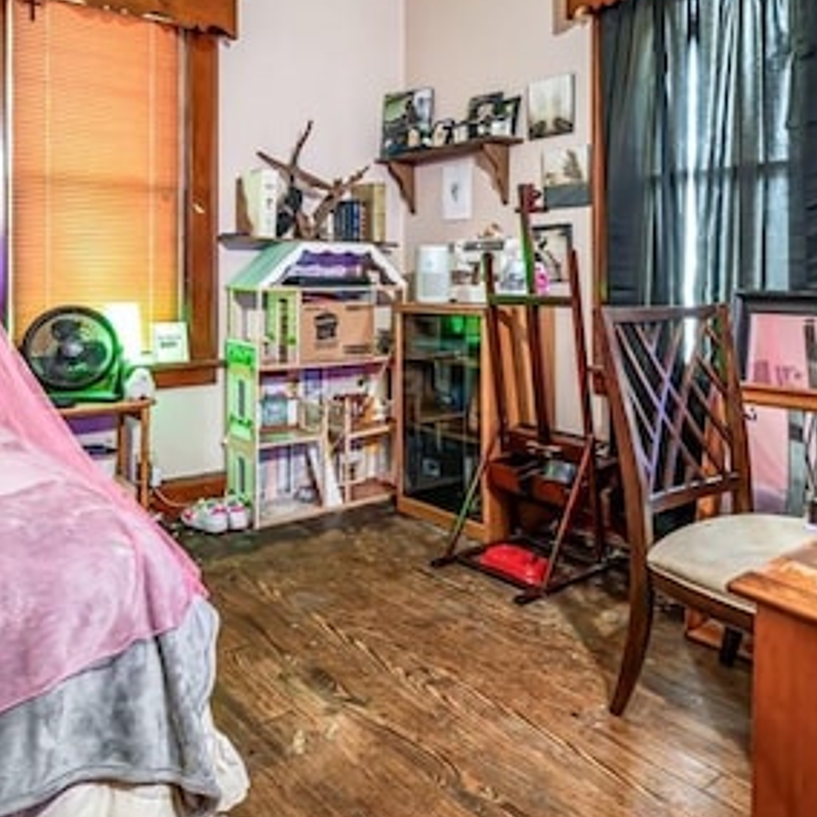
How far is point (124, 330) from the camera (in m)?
3.413
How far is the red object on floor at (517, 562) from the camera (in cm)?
288.3
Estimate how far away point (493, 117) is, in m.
3.635
